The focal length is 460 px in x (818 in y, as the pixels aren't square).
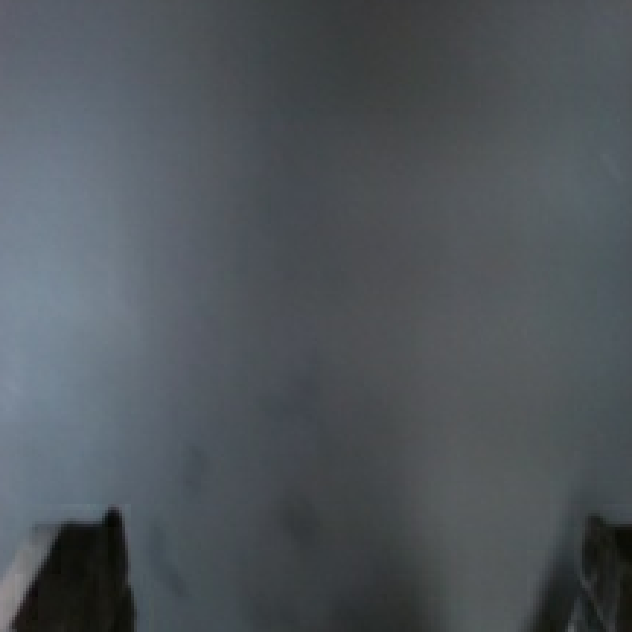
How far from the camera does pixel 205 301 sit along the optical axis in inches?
6.71

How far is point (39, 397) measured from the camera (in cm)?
17.6

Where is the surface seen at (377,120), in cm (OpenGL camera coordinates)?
(2.1, 3.8, -15.9)

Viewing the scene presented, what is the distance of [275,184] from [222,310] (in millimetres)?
33

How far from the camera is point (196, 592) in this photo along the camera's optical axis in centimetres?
19.3

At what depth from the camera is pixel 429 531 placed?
7.42 inches

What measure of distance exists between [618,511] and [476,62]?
0.122 metres

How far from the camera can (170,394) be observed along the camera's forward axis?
0.581ft

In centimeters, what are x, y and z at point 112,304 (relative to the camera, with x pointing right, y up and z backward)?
(-7.5, 0.2, -17.0)

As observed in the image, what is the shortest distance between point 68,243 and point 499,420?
0.164m

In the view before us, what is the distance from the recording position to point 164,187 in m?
0.162

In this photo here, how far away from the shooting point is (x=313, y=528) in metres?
0.187

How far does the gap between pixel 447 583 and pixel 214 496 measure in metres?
0.099

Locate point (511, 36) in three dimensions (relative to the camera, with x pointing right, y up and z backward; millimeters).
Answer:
(65, 53, -154)

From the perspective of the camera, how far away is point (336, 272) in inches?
6.63

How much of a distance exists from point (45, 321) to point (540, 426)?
0.617ft

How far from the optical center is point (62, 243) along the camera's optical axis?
0.165 meters

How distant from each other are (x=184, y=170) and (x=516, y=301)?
123mm
